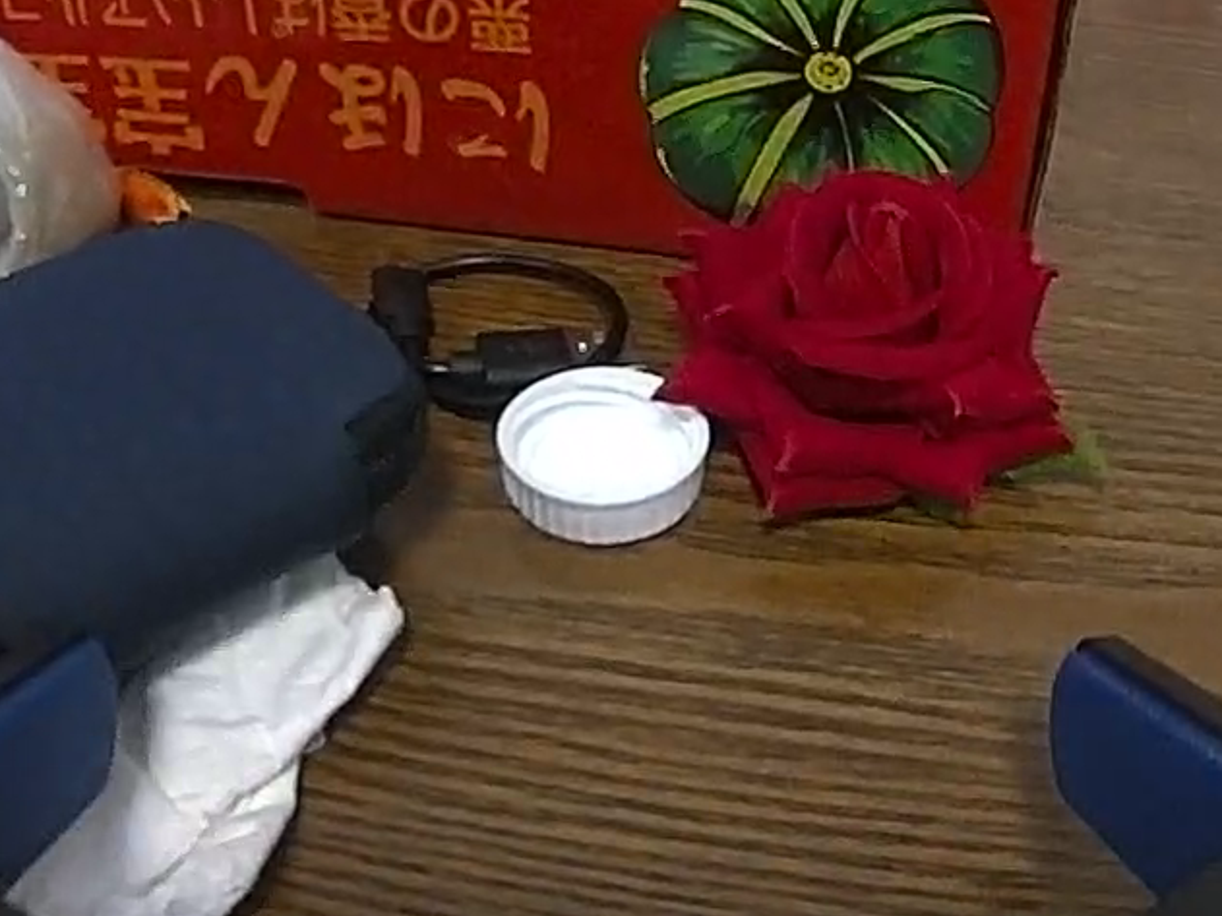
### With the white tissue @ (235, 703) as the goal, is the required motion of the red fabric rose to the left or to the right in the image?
Left.

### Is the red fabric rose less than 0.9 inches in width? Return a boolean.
False

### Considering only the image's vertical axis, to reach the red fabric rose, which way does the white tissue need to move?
Up.

